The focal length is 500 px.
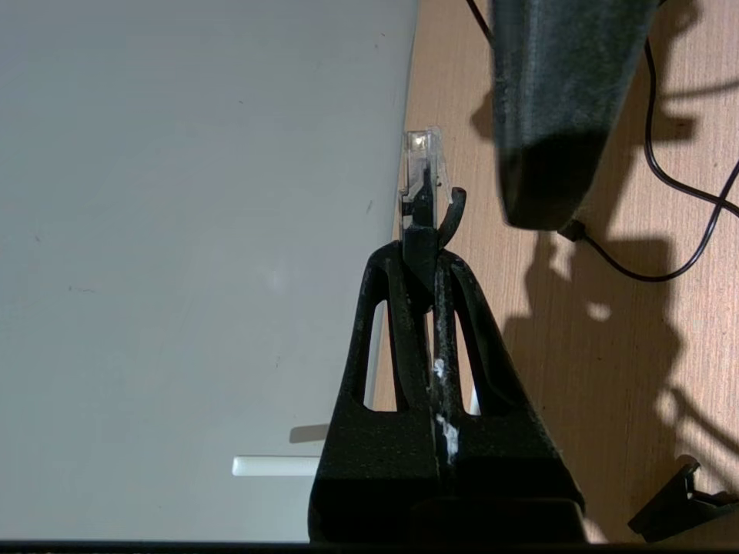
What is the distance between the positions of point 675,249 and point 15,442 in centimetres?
44.7

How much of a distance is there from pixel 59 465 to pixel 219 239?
7.68 inches

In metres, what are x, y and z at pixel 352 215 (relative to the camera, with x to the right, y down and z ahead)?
(-0.017, -0.061, 0.495)

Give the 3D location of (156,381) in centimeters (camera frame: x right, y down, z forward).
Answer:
(-16.1, 7.9, 37.6)

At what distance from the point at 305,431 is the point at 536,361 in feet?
0.715

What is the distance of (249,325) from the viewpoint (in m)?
0.423

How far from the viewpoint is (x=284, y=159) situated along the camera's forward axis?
17.49 inches

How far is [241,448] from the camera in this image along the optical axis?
0.418 m

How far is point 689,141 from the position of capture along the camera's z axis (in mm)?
321

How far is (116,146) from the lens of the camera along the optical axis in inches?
14.00

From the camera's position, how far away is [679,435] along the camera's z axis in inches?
12.13

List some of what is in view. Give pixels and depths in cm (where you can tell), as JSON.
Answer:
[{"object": "bench", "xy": [726, 369], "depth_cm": 29.6}, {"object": "ethernet cable", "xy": [423, 172]}]

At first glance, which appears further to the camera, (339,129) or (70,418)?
(339,129)

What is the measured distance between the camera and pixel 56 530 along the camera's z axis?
0.332 metres

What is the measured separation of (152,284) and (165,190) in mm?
72

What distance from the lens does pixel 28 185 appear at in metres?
0.323
